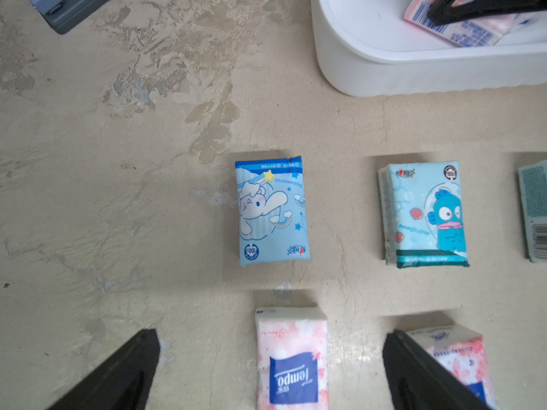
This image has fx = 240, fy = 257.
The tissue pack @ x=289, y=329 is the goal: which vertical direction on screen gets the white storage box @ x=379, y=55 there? down
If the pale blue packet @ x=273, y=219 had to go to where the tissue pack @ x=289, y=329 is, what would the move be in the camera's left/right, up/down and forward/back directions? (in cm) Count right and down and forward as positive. [+1.1, +6.8, -1.0]
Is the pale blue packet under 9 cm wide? Yes
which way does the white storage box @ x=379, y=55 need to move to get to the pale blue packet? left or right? left
